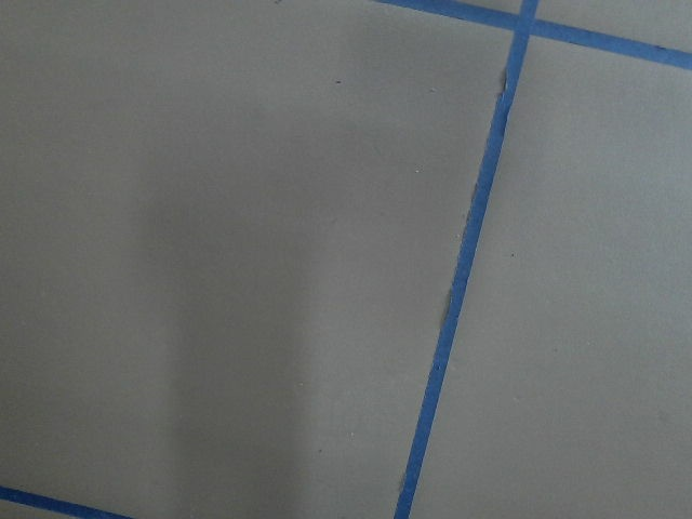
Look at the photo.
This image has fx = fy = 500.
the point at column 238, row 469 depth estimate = 36 centimeters
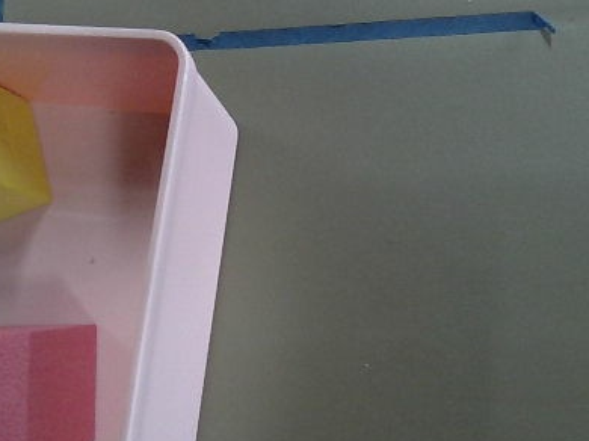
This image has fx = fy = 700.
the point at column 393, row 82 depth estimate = 36 centimeters
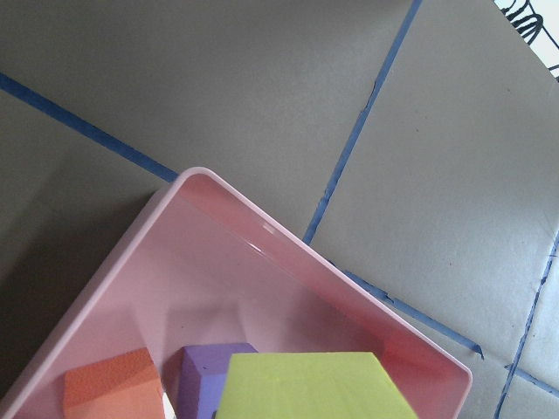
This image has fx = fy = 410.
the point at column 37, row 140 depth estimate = 26 centimeters
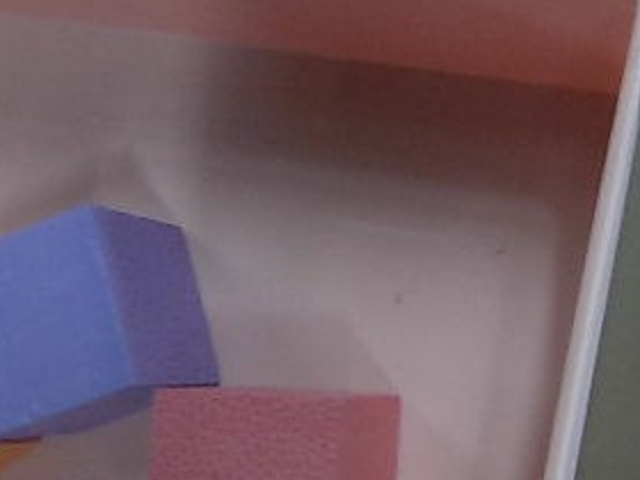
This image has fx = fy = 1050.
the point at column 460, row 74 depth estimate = 37 centimeters
